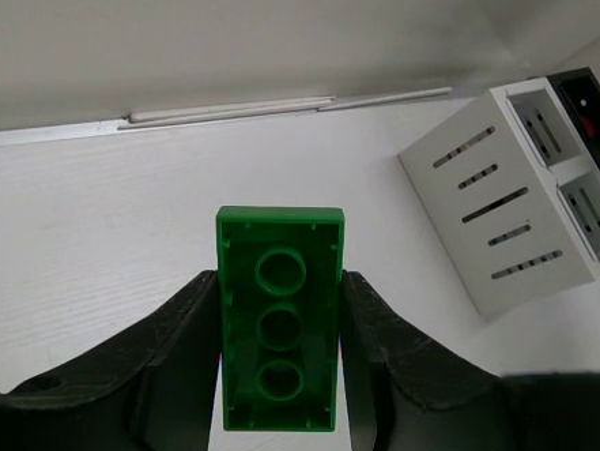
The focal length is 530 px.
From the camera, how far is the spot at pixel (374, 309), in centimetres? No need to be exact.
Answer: approximately 11 cm
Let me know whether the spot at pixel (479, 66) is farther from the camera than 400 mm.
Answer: yep
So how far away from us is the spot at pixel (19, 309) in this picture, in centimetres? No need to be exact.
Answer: approximately 33 cm
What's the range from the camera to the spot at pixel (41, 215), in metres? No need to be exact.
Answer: approximately 0.36 m
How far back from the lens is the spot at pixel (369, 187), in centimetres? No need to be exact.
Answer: approximately 53 cm
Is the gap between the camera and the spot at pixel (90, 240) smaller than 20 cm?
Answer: nope
